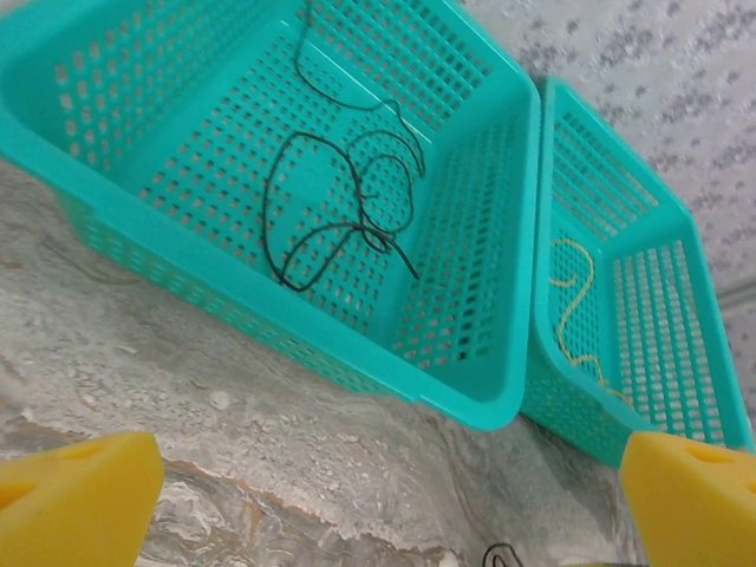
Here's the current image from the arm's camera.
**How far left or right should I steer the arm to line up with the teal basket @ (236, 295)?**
left by 0.055 metres

